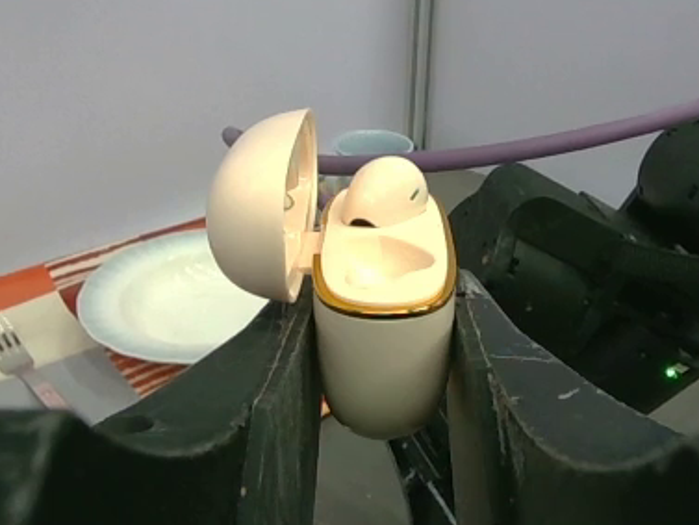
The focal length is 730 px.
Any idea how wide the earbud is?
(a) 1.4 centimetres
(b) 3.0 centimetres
a
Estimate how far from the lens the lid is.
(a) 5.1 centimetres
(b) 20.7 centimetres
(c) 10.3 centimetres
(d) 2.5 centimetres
c
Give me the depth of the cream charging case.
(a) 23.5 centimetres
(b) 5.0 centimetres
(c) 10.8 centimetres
c
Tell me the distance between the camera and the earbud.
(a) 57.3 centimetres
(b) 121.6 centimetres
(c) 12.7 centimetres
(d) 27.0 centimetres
c
